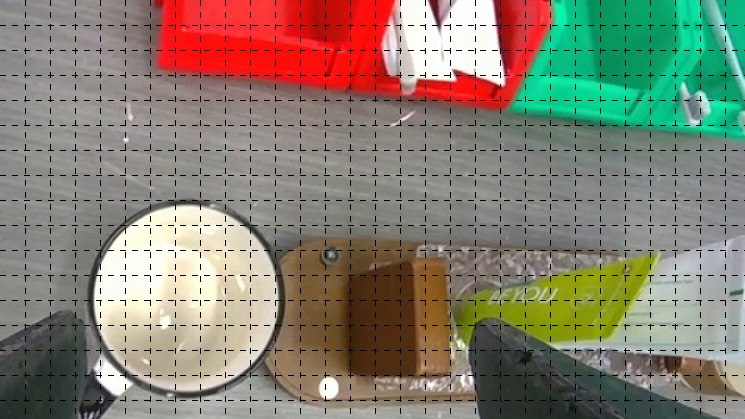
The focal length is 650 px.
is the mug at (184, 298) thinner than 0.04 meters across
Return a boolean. False
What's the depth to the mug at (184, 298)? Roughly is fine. 0.31 meters, roughly.
